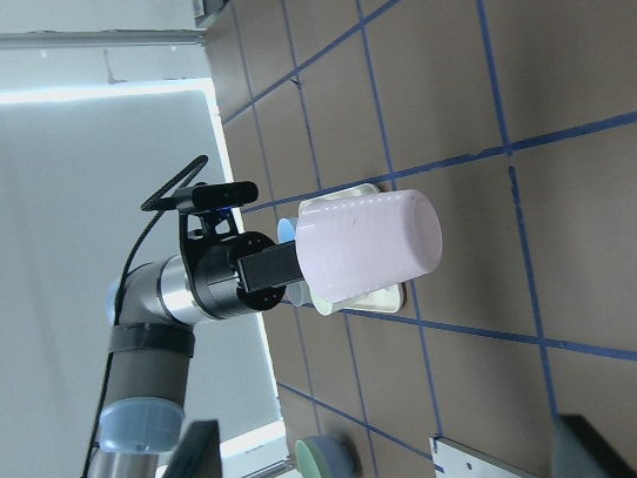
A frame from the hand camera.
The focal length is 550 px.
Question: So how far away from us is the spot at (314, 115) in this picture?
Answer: 102.7 cm

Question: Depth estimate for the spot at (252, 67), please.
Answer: 122.6 cm

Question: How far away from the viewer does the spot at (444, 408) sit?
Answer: 85.6 cm

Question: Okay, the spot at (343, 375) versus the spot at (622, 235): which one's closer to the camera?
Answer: the spot at (622, 235)

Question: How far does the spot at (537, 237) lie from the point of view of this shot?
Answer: 62.8 cm

